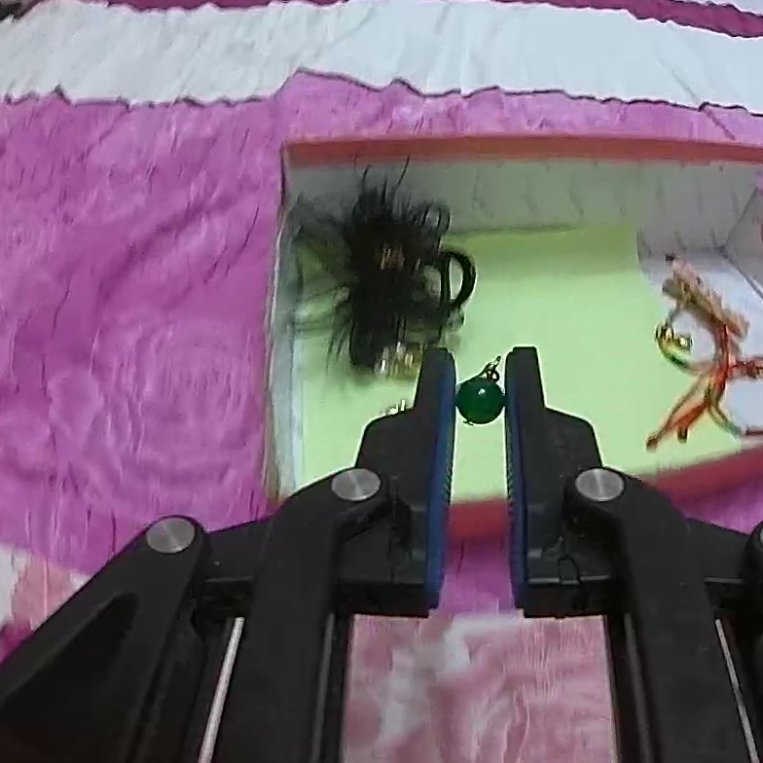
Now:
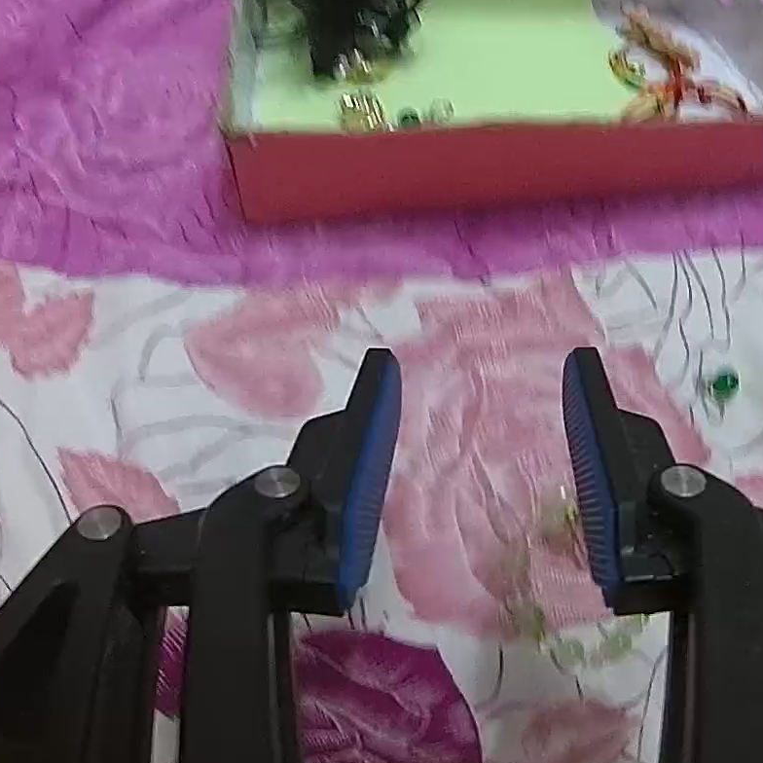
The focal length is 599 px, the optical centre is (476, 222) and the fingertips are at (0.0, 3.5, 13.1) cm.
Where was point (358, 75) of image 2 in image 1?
[400, 371]
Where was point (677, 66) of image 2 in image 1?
[725, 335]
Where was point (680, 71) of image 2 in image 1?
[728, 341]
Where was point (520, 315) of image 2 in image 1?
[562, 643]
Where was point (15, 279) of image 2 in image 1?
[67, 585]
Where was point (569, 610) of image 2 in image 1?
out of view
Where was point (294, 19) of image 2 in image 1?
[332, 297]
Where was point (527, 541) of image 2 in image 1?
out of view
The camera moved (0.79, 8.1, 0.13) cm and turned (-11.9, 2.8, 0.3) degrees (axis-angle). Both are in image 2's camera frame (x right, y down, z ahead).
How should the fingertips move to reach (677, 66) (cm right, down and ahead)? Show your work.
In image 1: (725, 335)
Lens distortion: too large to triangulate
Estimated depth ≈ 30.7 cm
Right of the camera ≈ 11.0 cm
Down from the camera ≈ -8.6 cm
Offset = (right, down, depth) - fingertips = (11.0, -8.6, 30.7) - (0.0, 3.5, 13.1) = (11.0, -12.1, 17.6) cm
Between the fingers? no
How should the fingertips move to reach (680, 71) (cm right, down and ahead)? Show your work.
In image 1: (728, 341)
Lens distortion: too large to triangulate
Estimated depth ≈ 30.5 cm
Right of the camera ≈ 11.1 cm
Down from the camera ≈ -8.2 cm
Offset = (right, down, depth) - fingertips = (11.1, -8.2, 30.5) - (0.0, 3.5, 13.1) = (11.1, -11.7, 17.4) cm
Between the fingers? no
